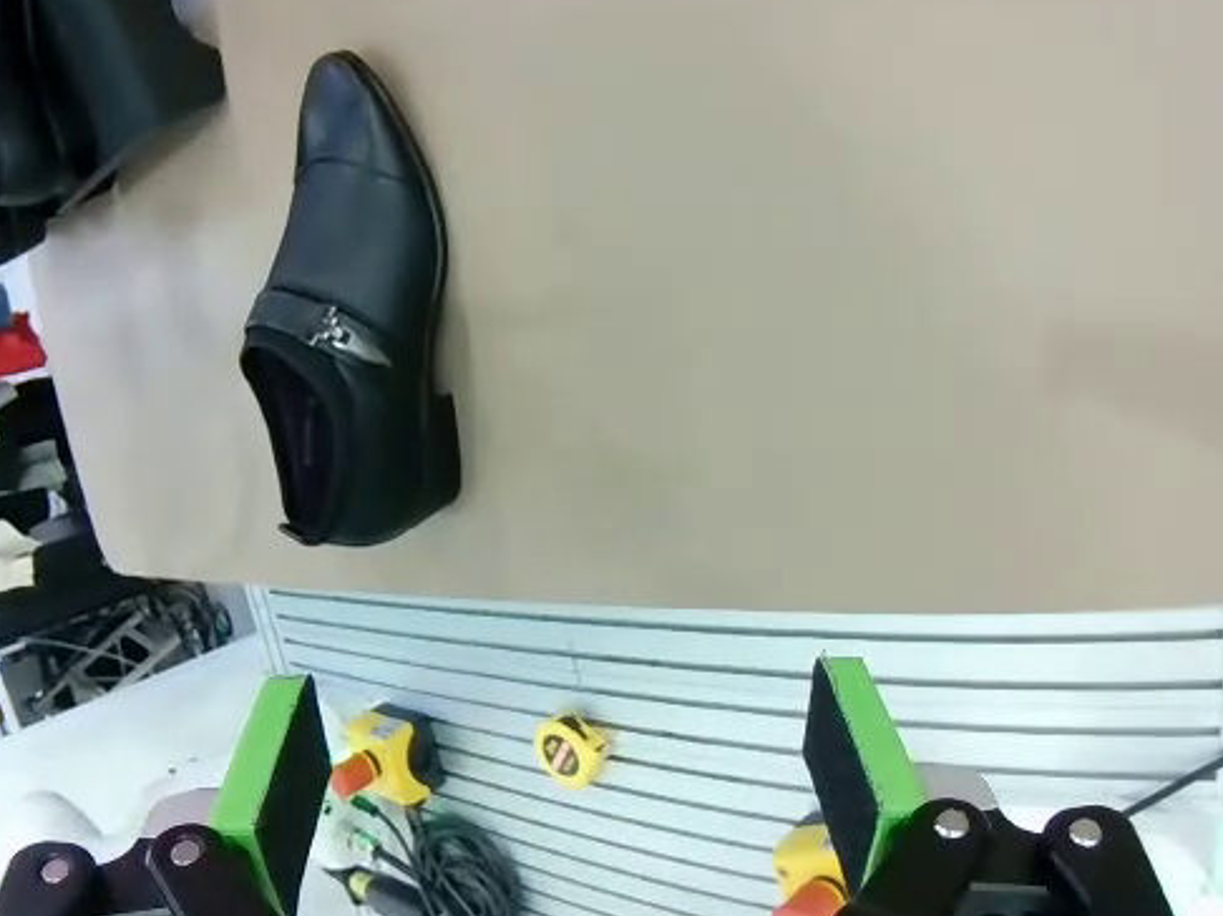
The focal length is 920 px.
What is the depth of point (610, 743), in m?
0.707
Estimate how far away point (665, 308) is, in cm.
41.1
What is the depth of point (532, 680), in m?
0.751
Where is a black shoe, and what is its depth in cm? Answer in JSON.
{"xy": [340, 325], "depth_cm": 46.2}
